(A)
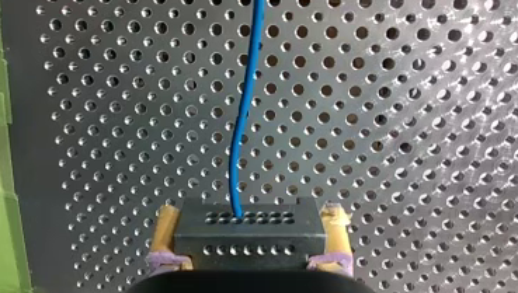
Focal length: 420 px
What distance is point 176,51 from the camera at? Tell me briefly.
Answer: Estimated at 0.309 meters.
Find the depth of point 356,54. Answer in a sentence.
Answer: That's 0.299 meters.
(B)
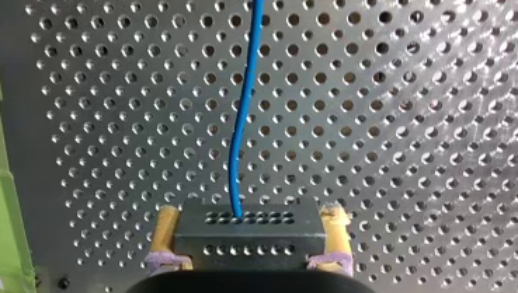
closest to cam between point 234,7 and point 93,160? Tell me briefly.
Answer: point 234,7
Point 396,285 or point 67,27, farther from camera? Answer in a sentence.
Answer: Point 396,285, it's more distant.
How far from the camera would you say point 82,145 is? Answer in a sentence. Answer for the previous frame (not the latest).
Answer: Its depth is about 0.340 meters.
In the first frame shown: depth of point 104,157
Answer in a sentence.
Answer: Its depth is about 0.342 meters.
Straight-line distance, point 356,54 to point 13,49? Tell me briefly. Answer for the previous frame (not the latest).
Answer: ~0.255 meters
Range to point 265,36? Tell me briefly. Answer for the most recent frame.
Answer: Maybe 0.300 meters.
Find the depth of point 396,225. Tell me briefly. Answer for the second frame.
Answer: Somewhere near 0.340 meters.
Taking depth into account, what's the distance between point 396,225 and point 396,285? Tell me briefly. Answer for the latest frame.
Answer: Around 0.059 meters, point to point.
